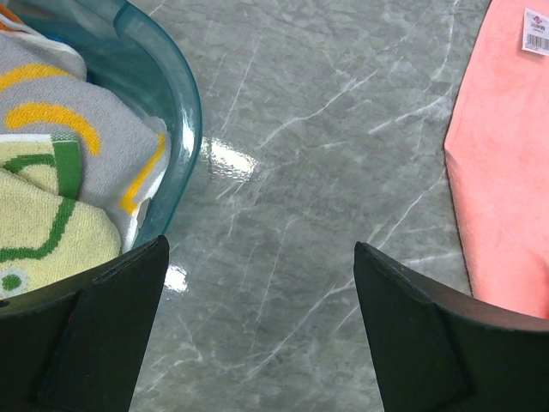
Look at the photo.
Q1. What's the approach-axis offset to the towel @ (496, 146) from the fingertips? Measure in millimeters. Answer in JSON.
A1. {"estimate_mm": 175}

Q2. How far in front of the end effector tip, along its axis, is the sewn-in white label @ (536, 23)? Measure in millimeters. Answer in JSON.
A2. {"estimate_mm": 269}

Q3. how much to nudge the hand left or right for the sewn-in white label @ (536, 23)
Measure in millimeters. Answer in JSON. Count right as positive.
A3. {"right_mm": 260}

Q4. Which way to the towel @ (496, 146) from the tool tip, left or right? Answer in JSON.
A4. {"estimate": "right"}

